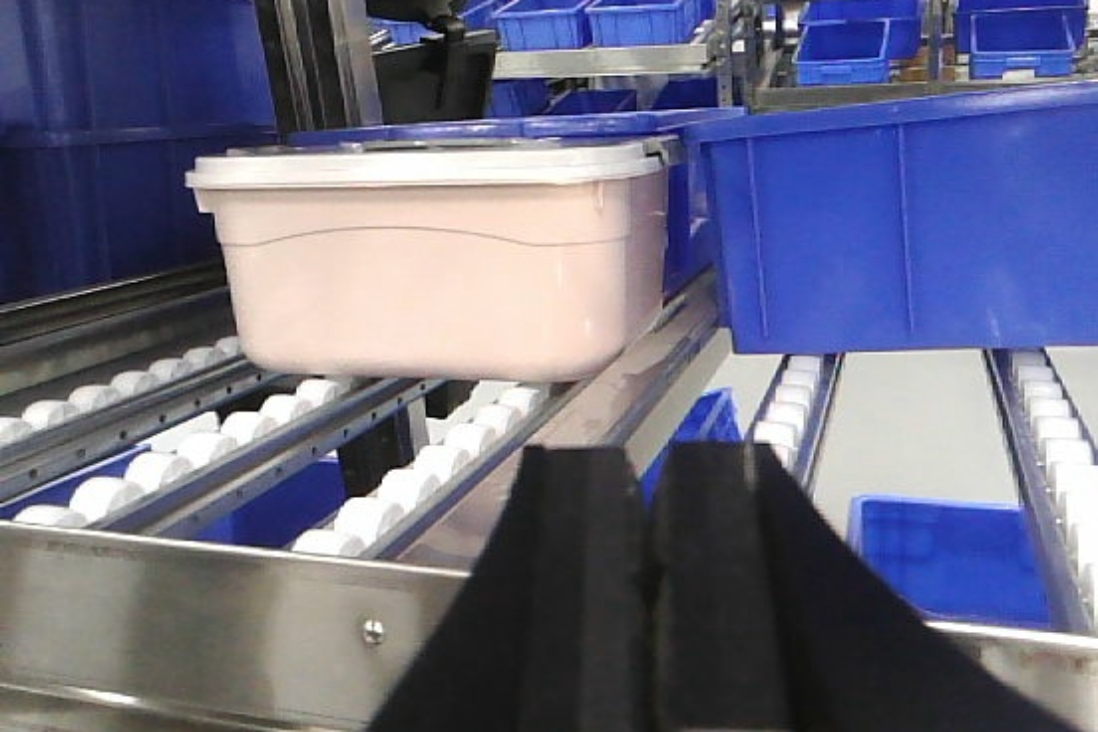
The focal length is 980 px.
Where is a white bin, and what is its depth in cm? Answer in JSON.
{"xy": [440, 265], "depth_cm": 63.2}
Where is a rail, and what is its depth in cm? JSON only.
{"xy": [241, 613], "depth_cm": 38.2}
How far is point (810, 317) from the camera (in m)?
0.683
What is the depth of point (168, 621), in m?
0.392
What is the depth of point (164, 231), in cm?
106.0
